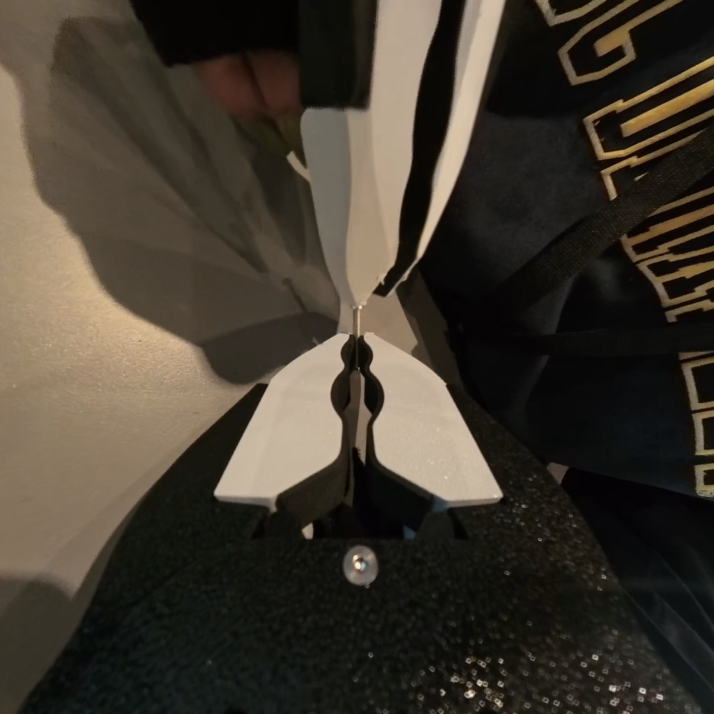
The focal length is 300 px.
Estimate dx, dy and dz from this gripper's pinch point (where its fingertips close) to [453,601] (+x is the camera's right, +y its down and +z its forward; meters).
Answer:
(0.014, 0.046, -0.099)

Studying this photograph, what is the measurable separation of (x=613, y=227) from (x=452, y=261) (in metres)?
0.067

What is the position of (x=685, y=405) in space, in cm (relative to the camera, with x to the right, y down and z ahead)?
(15.0, 2.2, 13.7)

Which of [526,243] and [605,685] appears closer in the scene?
[605,685]

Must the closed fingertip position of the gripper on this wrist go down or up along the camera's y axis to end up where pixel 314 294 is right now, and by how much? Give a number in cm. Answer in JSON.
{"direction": "up", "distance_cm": 2.1}

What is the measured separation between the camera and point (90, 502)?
8.3cm

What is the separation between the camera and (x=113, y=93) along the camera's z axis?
10.2 cm

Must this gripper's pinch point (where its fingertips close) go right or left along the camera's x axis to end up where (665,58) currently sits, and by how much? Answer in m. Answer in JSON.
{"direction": "right", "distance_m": 0.121}

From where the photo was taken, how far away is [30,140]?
87 mm

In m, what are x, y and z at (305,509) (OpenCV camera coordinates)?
(-0.012, 0.035, 0.069)

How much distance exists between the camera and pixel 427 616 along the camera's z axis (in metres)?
0.044

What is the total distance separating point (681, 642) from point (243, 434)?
211mm

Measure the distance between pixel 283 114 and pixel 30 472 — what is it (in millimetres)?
113

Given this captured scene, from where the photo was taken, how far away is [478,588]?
47 millimetres

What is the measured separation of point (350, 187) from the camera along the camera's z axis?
6.8cm

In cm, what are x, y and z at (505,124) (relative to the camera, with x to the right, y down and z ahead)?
(6.9, -10.8, 13.9)

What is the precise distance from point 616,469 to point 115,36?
292mm

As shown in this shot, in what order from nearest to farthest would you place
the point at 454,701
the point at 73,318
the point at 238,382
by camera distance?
1. the point at 454,701
2. the point at 73,318
3. the point at 238,382

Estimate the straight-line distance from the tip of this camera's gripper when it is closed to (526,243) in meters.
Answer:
0.094

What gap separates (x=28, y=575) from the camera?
0.241 feet

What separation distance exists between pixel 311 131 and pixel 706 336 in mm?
164

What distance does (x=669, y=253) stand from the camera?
13.9 centimetres

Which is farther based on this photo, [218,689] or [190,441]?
[190,441]

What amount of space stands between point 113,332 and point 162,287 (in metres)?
0.021

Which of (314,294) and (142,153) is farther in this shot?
(314,294)

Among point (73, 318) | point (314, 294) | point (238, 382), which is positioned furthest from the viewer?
point (314, 294)

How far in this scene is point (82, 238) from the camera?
9.1 cm
